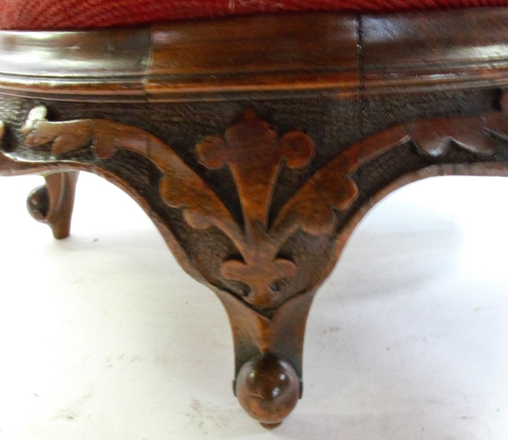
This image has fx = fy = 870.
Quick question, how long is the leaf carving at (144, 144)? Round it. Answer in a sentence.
In real life, the leaf carving at (144, 144) is about 11 centimeters long.
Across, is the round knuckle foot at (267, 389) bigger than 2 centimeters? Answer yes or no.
Yes
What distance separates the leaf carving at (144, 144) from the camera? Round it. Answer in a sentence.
The camera sees the leaf carving at (144, 144) at a depth of 39 centimeters.
